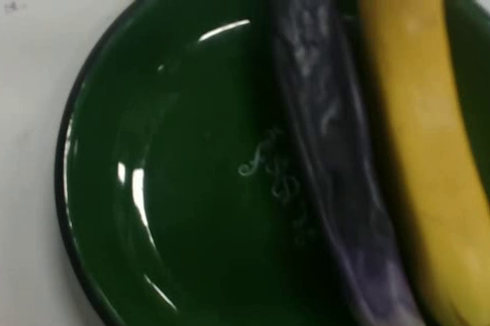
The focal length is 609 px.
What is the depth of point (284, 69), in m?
0.28
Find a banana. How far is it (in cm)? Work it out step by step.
Position in the image: (439, 183)
Edge pixels: (396, 181), (475, 162)
Size in pixels = sqrt((475 - 396)**2 + (181 - 162)**2) = 81 px
Actual size ~ 3.2 cm
Distance = focal length * actual size / size in pixels = 609 * 3.2 / 81 = 24.1 cm
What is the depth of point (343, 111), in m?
0.27
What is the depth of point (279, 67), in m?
0.28
